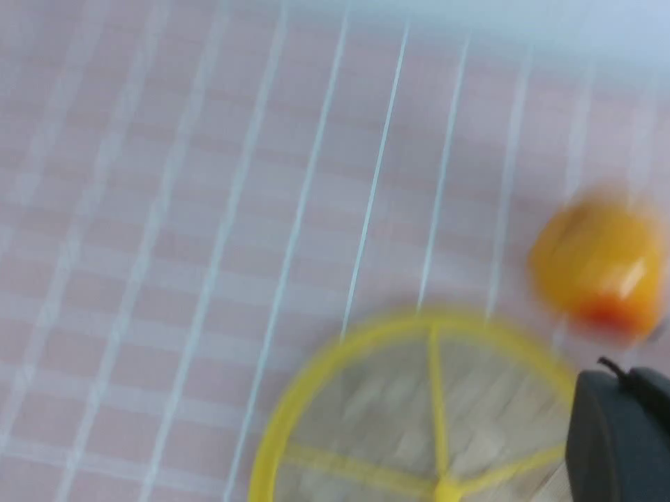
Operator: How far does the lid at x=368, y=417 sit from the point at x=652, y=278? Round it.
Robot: 21cm
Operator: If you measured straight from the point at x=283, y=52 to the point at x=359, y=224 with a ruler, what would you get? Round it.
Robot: 19cm
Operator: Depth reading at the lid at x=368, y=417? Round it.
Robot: 41cm
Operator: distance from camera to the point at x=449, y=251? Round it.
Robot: 49cm
